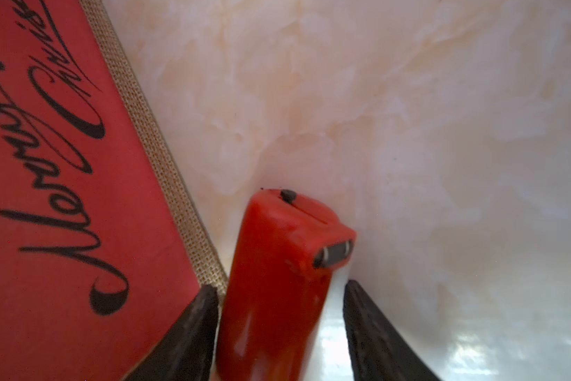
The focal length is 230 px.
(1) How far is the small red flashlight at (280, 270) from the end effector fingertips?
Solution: Approximately 0.030 meters.
